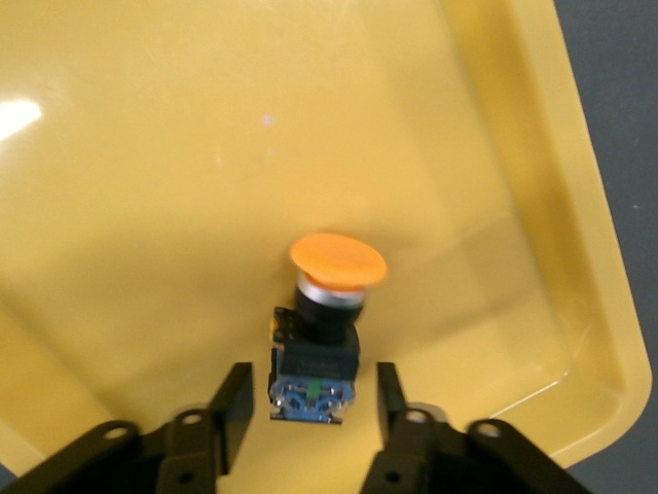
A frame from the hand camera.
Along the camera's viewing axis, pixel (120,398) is 18.8 cm out.
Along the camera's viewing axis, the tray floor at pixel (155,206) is 16.2 cm out.
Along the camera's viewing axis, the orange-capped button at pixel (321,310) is 15.4 cm out.
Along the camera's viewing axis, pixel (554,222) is 17.6 cm out.
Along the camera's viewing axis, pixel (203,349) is 18.6 cm out.
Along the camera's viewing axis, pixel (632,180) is 19.0 cm out.
